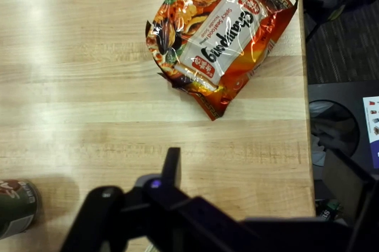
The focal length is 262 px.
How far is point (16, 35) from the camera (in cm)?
35.2
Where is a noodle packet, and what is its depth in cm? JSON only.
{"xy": [219, 42], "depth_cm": 28.8}
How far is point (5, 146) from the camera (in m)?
0.335
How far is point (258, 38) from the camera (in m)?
0.291
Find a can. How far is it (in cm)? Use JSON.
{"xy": [6, 206], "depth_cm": 26.9}
